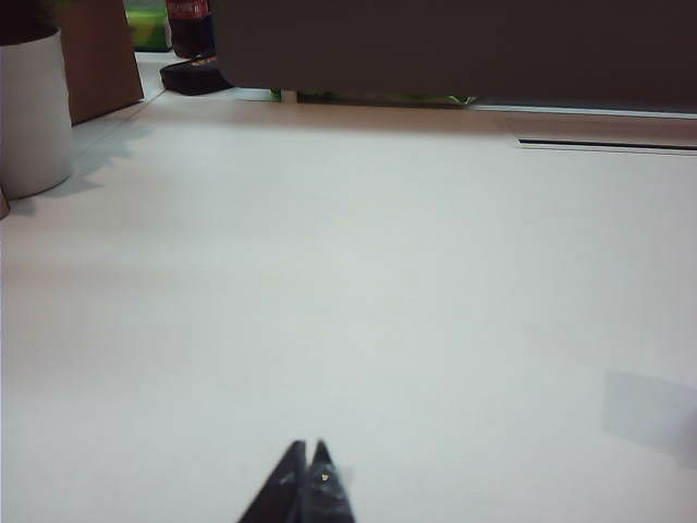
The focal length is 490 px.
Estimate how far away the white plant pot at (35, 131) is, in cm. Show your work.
Actual span ~ 14.0 cm
Edges: (35, 40), (35, 193)
Span in the image = 193 - 40 = 153 px
Depth = focal length * actual span / span in the image = 490 * 14.0 / 153 = 44.8 cm
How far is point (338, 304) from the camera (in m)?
0.353
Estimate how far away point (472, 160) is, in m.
0.583
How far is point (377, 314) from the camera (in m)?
0.345
